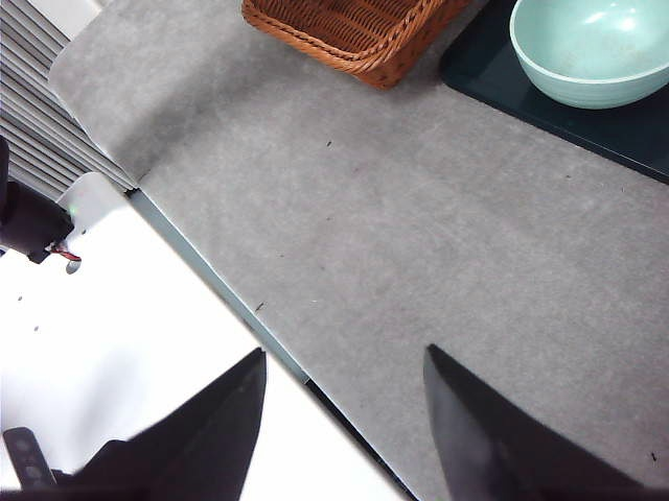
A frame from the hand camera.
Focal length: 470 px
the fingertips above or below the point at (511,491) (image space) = above
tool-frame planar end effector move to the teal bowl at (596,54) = right: 0.19 metres, up: 0.08 metres
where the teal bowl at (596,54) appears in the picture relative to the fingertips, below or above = above
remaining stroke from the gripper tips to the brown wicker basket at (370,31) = 0.39 metres
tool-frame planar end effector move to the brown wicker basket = right: 0.03 metres, up: 0.10 metres
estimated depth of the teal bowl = 0.36 metres
